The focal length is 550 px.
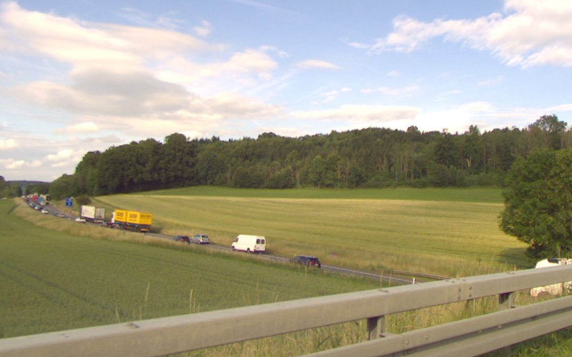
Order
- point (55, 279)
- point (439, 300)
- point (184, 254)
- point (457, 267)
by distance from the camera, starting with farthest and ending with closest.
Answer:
1. point (184, 254)
2. point (457, 267)
3. point (55, 279)
4. point (439, 300)

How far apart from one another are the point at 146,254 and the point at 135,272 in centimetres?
1516

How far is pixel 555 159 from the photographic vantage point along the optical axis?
57027 mm

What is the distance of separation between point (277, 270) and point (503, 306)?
44306 mm

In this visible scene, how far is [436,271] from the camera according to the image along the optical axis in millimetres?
60257

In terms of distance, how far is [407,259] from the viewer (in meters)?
66.3

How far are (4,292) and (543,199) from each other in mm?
51346

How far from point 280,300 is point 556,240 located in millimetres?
32760

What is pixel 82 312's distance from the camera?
33203 mm

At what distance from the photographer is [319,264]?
2323 inches

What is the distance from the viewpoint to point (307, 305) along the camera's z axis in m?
36.4

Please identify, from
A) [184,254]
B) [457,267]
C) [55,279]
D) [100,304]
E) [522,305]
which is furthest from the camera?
[184,254]

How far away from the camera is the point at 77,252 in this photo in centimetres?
6562

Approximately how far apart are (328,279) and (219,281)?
9681 millimetres

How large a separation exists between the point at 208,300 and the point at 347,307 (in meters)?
9.73

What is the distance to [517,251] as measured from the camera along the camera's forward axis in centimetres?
7707

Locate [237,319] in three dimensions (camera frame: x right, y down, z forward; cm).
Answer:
(-280, 787, 3123)

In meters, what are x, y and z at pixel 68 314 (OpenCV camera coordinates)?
(-13.00, 7.86, 32.02)

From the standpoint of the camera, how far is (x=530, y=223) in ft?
197

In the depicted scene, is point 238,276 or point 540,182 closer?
point 238,276

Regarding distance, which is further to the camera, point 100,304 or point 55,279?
point 55,279

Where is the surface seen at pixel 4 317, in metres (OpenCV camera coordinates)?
(-16.28, 7.73, 30.94)

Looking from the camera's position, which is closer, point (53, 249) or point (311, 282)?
point (311, 282)
